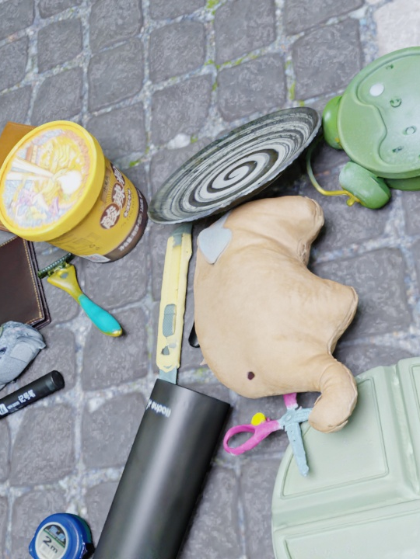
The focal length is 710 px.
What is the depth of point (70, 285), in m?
0.708
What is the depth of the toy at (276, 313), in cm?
57.9
